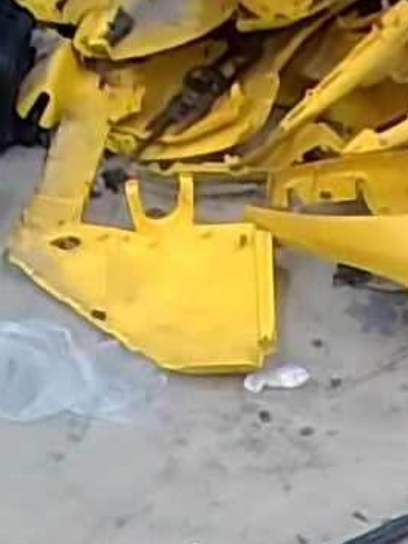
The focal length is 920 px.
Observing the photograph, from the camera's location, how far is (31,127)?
1.823 m

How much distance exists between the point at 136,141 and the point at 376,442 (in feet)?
2.885

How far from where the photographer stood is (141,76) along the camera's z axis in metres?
1.959

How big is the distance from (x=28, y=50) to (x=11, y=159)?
10.68 inches

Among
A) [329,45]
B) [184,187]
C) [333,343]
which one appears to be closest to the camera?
[333,343]

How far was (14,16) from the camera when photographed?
1.877 metres

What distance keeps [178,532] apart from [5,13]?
1164 mm

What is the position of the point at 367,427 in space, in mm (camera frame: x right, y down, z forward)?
(210, 200, 1193)

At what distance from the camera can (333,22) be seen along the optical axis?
6.079 ft

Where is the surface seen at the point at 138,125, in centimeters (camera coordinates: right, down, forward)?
(-13.0, -27.9, 186.4)

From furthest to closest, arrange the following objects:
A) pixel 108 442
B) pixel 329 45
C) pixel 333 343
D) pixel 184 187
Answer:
1. pixel 329 45
2. pixel 184 187
3. pixel 333 343
4. pixel 108 442

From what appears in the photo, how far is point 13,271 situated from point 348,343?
528mm

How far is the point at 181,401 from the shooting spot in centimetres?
123.0

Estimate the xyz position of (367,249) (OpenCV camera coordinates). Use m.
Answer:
(0.220, -0.027, 1.303)

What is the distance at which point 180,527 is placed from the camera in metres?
1.051

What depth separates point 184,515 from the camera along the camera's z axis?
1.067 meters

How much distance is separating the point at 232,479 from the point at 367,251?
1.247ft

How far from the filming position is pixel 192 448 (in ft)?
3.812

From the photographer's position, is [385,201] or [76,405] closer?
[76,405]

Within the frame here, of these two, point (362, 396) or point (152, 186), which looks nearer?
point (362, 396)

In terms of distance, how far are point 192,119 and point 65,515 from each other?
950mm

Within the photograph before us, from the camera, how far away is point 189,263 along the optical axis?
147.6cm
